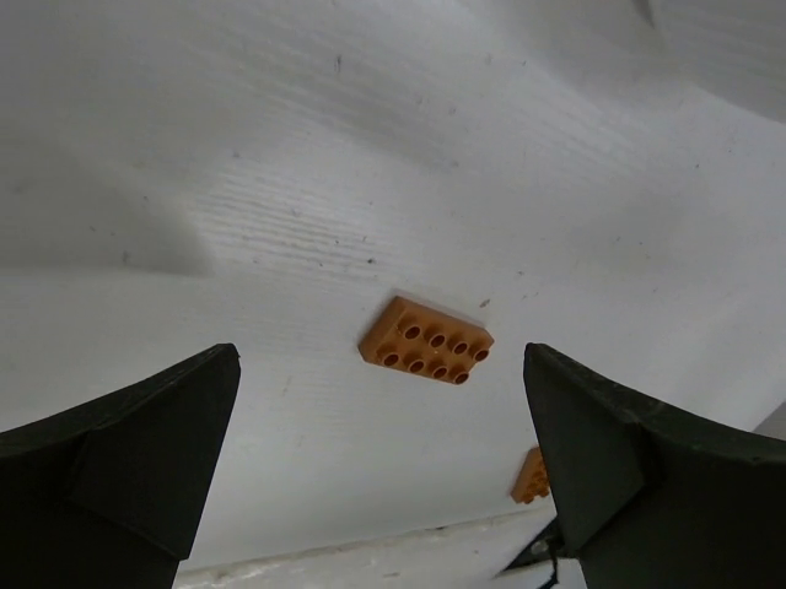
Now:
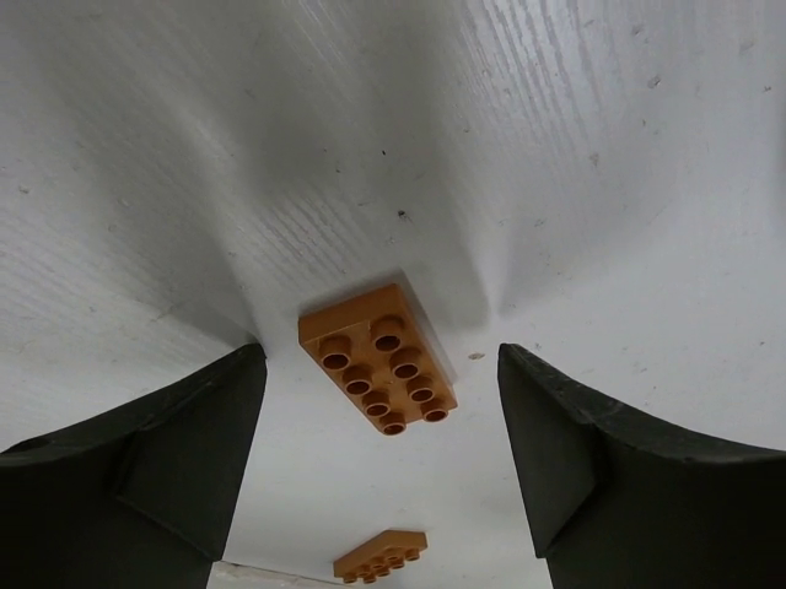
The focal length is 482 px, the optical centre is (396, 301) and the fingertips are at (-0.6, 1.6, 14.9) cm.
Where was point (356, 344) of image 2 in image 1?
[396, 343]
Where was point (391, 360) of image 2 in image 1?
[425, 339]
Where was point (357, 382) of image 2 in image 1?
[414, 363]
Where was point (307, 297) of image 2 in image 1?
[354, 333]
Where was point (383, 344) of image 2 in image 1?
[410, 334]
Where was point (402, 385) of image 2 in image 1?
[445, 349]
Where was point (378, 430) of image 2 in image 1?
[452, 383]
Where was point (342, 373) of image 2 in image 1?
[402, 363]
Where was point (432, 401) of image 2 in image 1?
[472, 347]
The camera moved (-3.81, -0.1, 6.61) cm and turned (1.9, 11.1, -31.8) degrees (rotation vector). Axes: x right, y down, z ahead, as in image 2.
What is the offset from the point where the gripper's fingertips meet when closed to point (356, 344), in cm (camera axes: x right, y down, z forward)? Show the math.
Same point in image 1: (396, 343)
Lens distortion: small
With the camera's turn undone = (396, 343) rotated by (-1.9, -11.1, 31.8) degrees = (279, 327)
Shift in x = 279 - 356 = -77 px
Pixels from centre = 279 - 396 = -117 px
Depth = (focal length * move right - pixels from centre * move ahead) / shift = (482 * (-3.81) - (-117) * 6.61) / (-77) = (-1836.42 - (-773.37)) / (-77) = -1063.05 / (-77) = 13.8 cm
Right of the camera = (x - centre x) * depth / focal length = (356 - 396) * 13.8 / 482 = -1.1 cm
Down from the camera = (y - centre y) * depth / focal length = (344 - 301) * 13.8 / 482 = 1.2 cm
From the fingertips = (right, down, depth) - fingertips = (-1.1, 1.2, 13.8) - (-0.6, 1.6, 14.9) = (-0.5, -0.4, -1.1) cm
Between the fingers? maybe
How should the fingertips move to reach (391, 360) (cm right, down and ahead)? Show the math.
Same point in image 1: (425, 339)
Lens distortion: small
With the camera's turn undone = (425, 339) rotated by (-1.9, -11.1, 31.8) degrees = (307, 339)
Shift in x = 307 - 391 = -84 px
Pixels from centre = 307 - 396 = -89 px
Depth = (focal length * move right - pixels from centre * move ahead) / shift = (482 * (-3.81) - (-89) * 6.61) / (-84) = (-1836.42 - (-588.29)) / (-84) = -1248.13 / (-84) = 14.9 cm
Right of the camera = (x - centre x) * depth / focal length = (391 - 396) * 14.9 / 482 = -0.2 cm
Down from the camera = (y - centre y) * depth / focal length = (360 - 301) * 14.9 / 482 = 1.8 cm
From the fingertips = (right, down, depth) - fingertips = (-0.2, 1.8, 14.9) - (-0.6, 1.6, 14.9) = (0.4, 0.2, 0.0) cm
Between the fingers? yes
